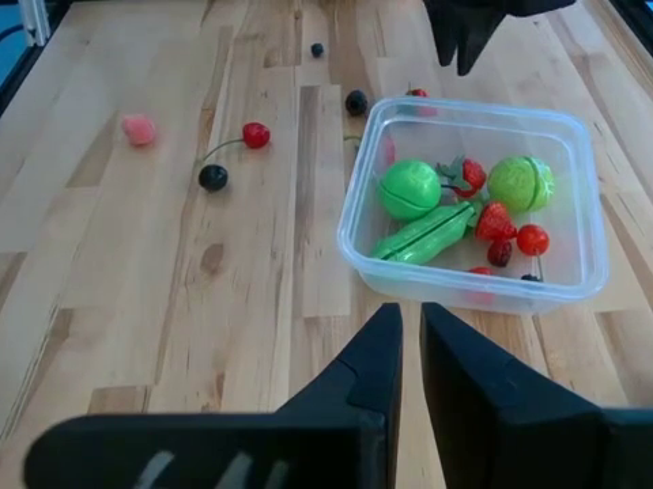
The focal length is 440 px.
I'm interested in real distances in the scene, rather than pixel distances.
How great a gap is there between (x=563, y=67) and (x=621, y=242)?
27.2 cm

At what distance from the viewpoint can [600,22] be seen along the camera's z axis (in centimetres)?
57.4

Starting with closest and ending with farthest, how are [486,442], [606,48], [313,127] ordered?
[486,442] → [313,127] → [606,48]

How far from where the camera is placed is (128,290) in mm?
358

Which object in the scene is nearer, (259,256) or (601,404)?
(601,404)

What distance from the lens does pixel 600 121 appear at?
0.455m

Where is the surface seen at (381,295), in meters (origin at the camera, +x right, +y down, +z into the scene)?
(0.043, 0.039, 0.336)

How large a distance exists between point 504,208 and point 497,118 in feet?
0.259

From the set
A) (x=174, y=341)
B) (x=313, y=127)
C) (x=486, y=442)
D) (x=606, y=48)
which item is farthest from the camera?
(x=606, y=48)

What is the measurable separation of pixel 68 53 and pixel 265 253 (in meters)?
0.404

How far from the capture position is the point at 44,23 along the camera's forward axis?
589 millimetres

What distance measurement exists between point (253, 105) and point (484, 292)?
324 millimetres

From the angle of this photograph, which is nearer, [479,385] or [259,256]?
[479,385]

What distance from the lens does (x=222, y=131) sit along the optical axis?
0.461 meters

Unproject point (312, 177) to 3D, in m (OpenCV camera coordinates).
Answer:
(-0.012, -0.062, 0.411)

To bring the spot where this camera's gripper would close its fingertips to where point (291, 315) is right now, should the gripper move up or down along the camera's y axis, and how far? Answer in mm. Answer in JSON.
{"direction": "down", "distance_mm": 34}

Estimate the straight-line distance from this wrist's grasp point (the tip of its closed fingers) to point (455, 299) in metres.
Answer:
0.233

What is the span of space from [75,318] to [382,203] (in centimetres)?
25.7

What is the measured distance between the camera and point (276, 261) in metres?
0.361

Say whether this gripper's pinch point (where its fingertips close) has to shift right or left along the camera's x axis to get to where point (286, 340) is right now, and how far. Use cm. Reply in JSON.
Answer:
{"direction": "left", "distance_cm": 4.8}

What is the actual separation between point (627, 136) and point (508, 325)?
280mm

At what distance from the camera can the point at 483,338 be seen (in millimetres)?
81

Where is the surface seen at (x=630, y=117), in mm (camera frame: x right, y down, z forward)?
(335, -141, 458)

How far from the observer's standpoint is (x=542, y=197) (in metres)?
0.350

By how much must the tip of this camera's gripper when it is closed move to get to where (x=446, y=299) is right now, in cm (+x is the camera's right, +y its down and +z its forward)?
(7.1, 2.2, 22.0)

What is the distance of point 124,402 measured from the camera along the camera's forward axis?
30.7 centimetres

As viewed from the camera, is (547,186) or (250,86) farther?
(250,86)
